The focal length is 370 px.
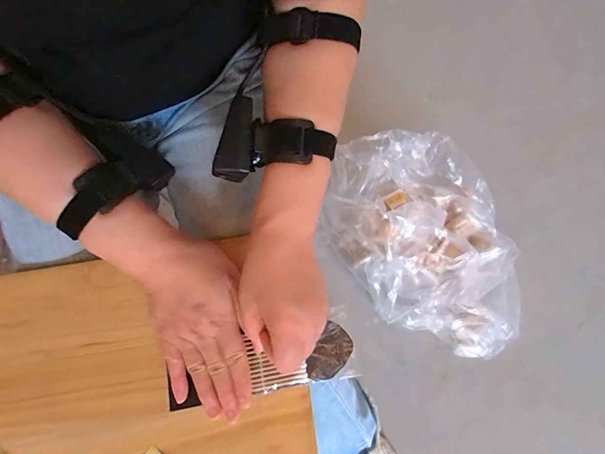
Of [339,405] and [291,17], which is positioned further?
[339,405]

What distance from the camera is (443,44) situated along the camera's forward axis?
0.960 meters

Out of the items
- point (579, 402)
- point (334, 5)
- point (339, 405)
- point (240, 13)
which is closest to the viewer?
point (334, 5)

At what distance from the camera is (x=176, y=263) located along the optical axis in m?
0.331

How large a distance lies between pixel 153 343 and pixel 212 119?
0.774 ft

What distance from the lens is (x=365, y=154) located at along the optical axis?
78.7 cm

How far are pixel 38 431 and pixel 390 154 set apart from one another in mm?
722

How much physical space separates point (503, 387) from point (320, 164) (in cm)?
75.4

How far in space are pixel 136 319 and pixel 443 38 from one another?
3.211 ft

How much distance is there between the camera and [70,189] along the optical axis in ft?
1.006

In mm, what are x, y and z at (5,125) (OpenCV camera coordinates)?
(-231, -79, 288)

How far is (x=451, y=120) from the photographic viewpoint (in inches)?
39.86

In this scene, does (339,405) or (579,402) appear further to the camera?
(579,402)

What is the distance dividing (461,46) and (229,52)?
2.545ft

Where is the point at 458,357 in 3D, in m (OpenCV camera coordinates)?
(0.348, 0.290, 0.825)

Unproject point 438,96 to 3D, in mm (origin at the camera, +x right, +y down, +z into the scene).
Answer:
(374, -360, 1020)

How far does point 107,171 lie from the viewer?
1.079 ft

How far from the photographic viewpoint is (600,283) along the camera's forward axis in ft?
2.838

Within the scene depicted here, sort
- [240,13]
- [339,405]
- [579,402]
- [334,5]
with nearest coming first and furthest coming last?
[334,5] → [240,13] → [339,405] → [579,402]

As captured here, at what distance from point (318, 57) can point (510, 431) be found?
2.767ft

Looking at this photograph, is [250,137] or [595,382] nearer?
[250,137]

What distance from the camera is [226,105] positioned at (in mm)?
384

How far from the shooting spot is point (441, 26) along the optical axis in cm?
94.8
